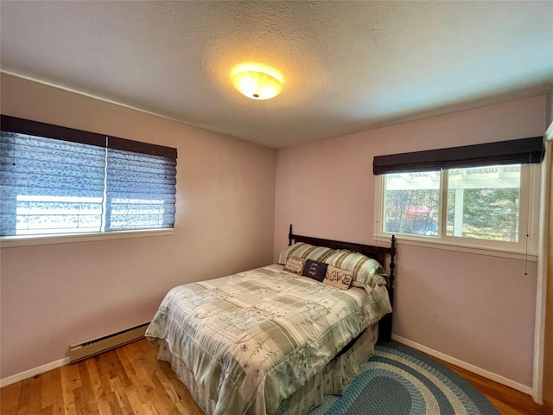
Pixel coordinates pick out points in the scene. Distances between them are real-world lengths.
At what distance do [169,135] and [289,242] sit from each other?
2.27 meters

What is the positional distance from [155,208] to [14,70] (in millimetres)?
1495

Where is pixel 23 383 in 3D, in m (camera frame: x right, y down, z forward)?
(-2.03, 1.41, 1.85)

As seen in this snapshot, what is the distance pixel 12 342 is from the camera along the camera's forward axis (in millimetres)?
1862

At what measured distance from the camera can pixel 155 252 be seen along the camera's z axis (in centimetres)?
261

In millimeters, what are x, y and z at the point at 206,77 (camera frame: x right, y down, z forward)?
(-522, -977, 1735)

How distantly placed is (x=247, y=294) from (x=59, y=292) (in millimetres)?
1668

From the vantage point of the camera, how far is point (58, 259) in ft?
6.70

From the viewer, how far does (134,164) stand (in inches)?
96.3

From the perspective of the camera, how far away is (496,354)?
6.64 feet

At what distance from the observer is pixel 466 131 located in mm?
2199

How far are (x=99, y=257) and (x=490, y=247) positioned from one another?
3636mm

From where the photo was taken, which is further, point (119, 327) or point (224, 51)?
point (119, 327)

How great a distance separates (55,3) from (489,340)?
3.79 metres

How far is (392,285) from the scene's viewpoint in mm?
2600

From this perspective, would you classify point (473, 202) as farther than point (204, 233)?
No

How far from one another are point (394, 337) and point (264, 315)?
1.80 meters

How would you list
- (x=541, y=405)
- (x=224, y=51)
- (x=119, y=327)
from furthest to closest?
(x=119, y=327) → (x=541, y=405) → (x=224, y=51)

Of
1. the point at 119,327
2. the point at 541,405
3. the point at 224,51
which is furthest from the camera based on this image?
the point at 119,327

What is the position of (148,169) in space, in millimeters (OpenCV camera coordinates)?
(-1412, -423, 2543)

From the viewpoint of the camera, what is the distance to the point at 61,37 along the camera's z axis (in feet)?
4.48

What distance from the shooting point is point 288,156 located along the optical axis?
3791mm

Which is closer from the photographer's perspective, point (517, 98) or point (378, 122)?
point (517, 98)
